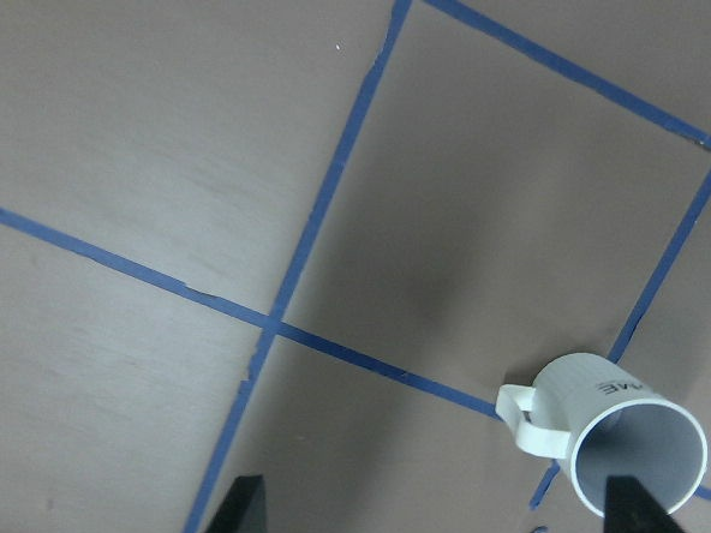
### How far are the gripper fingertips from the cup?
~22.2 cm

